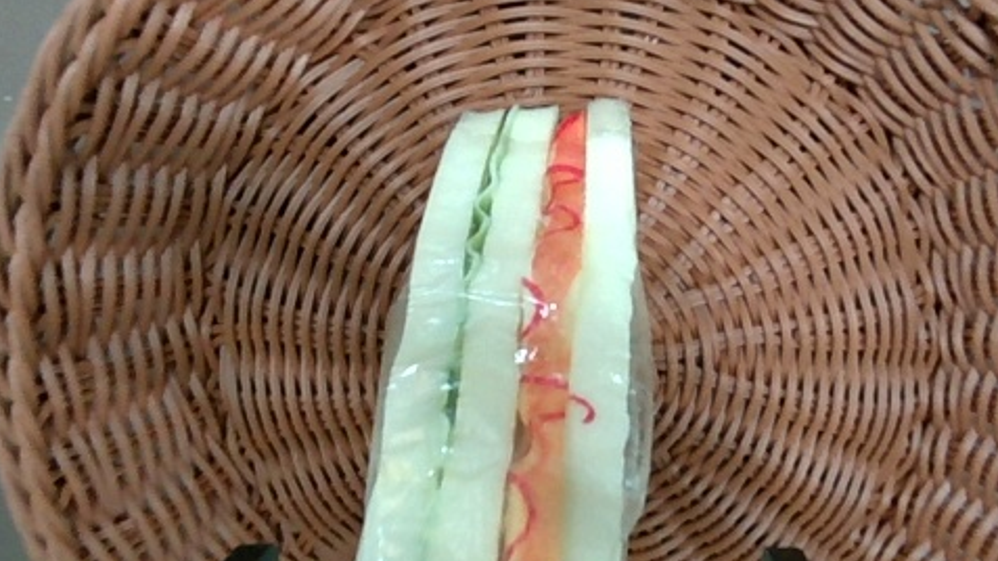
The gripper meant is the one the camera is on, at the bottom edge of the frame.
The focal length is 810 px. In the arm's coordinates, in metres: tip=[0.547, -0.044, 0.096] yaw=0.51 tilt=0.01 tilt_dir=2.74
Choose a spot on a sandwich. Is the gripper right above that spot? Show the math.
Sandwich: pixel (509, 457)
Spot straight below the gripper: (527, 559)
Error right in the image: about -0.002 m
Error up in the image: about 0.023 m
Image right, in the arm's axes = (cos(yaw), sin(yaw)) = (cos(0.51), sin(0.51)) = (0.873, 0.488)
Image up, in the arm's axes = (-sin(yaw), cos(yaw)) = (-0.488, 0.873)
Move = error right * image right + error up * image up = -0.002 * (0.873, 0.488) + 0.023 * (-0.488, 0.873) = (-0.013, 0.019) m
Target = tip + move = (0.547, -0.044) + (-0.013, 0.019) = (0.534, -0.025) m
Length of the move = sqrt((-0.013)^2 + 0.019^2) = 0.023 m
Lined up (within 0.02 m)? 0.023 >= 0.02, so no
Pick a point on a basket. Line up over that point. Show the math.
Basket: pixel (917, 206)
Spot straight below the gripper: (527, 559)
Error right in the image: about 0.109 m
Error up in the image: about 0.065 m
Image right, in the arm's axes = (cos(yaw), sin(yaw)) = (cos(0.51), sin(0.51)) = (0.873, 0.488)
Image up, in the arm's axes = (-sin(yaw), cos(yaw)) = (-0.488, 0.873)
Move = error right * image right + error up * image up = 0.109 * (0.873, 0.488) + 0.065 * (-0.488, 0.873) = (0.063, 0.110) m
Target = tip + move = (0.547, -0.044) + (0.063, 0.110) = (0.610, 0.066) m
Length of the move = sqrt(0.063^2 + 0.110^2) = 0.127 m
Lined up before moving (within 0.02 m)? 0.127 >= 0.02, so no
